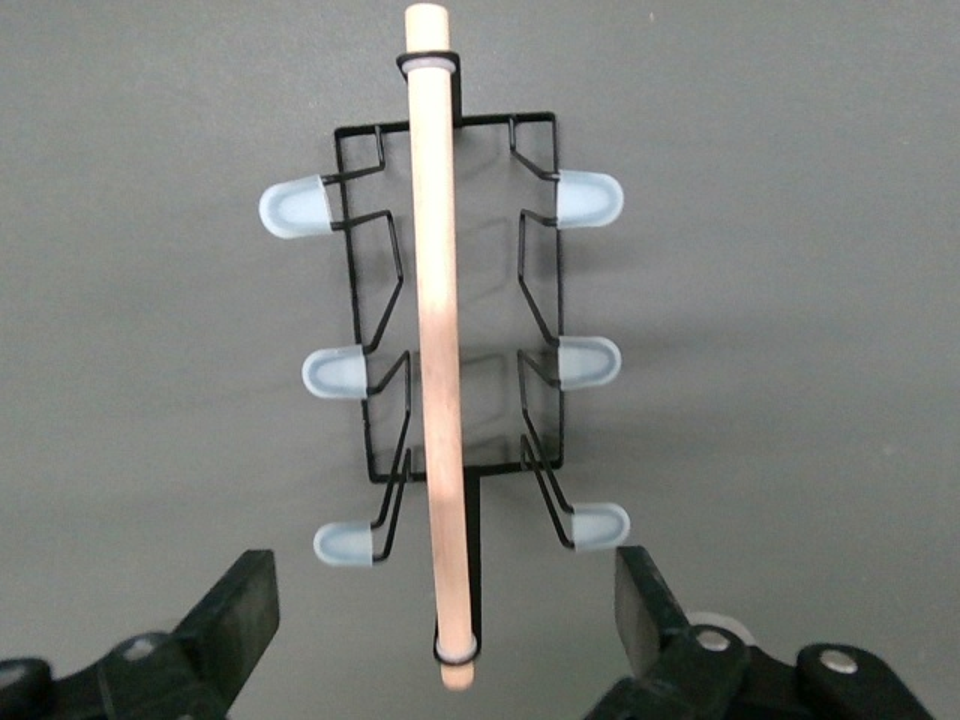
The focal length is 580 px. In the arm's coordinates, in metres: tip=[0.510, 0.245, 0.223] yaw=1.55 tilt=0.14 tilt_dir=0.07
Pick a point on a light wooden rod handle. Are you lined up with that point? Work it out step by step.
Light wooden rod handle: at (438, 345)
Spot straight below the gripper: (455, 501)
Error right in the image ≈ -0.004 m
Error up in the image ≈ 0.059 m
Image right, in the arm's axes = (cos(yaw), sin(yaw)) = (cos(1.55), sin(1.55)) = (0.021, 1.000)
Image up, in the arm's axes = (-sin(yaw), cos(yaw)) = (-1.000, 0.021)
Move = error right × image right + error up × image up = -0.004 × (0.021, 1.000) + 0.059 × (-1.000, 0.021) = (-0.059, -0.003) m
Target = tip + move = (0.510, 0.245) + (-0.059, -0.003) = (0.451, 0.242) m
Length of the move = √((-0.059)² + (-0.003)²) = 0.059 m
Lined up (within 0.02 m)? 0.059 ≥ 0.02, so no
